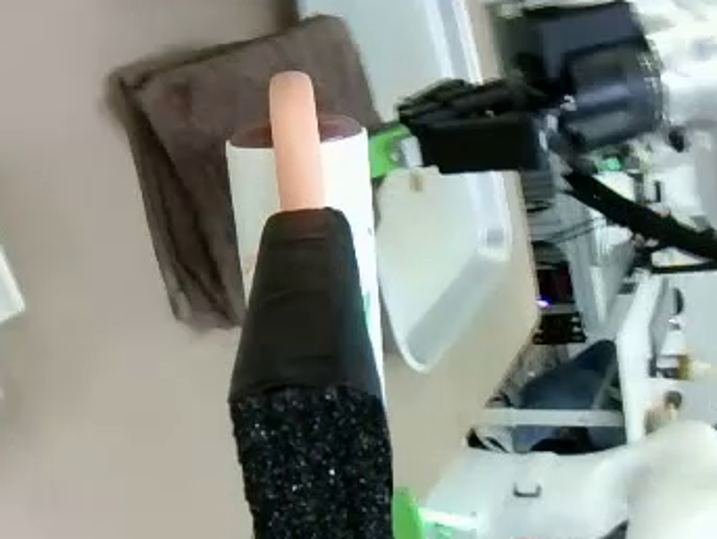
From the viewpoint of this photo, the spot at <582, 76> is 37.5 cm away.
In this image, the depth of the handle seen at <310, 437> is roughly 9.3 cm.
In camera coordinates, the spot at <9, 435> has a depth of 32.8 cm.
Along the camera's viewing axis, the spot at <460, 130> is 38.2 cm out.
Relative to the camera, the spot at <176, 525> sits at a depth of 41.6 cm.
The real-world distance between the spot at <582, 76> and the handle seen at <310, 437> is approximately 33.1 cm.
From where the picture was taken, the spot at <164, 287> is about 42.4 cm away.
